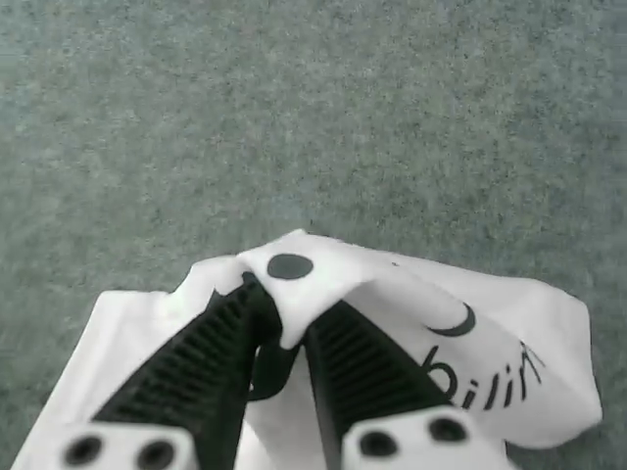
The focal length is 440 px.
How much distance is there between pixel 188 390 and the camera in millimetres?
88

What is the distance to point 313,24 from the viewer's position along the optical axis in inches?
9.83

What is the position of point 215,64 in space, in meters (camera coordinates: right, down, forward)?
(-0.050, -0.090, 0.243)

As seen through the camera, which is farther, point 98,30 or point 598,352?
point 98,30

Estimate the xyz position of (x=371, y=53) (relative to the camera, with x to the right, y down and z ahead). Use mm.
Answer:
(35, -97, 246)

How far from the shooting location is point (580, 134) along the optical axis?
23.6cm

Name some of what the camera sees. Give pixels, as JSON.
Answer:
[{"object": "white shirt", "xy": [411, 295]}]

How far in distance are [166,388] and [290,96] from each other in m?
0.184

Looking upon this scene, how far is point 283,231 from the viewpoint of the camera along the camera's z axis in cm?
22.1

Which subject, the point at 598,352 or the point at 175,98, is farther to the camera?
the point at 175,98

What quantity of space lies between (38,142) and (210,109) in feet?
0.291

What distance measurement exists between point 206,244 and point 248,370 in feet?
0.401

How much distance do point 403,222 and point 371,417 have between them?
15.0 centimetres

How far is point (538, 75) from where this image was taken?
0.800ft

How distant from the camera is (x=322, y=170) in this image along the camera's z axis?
0.229 meters

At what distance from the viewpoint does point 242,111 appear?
23.6cm

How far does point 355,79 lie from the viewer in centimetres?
24.2
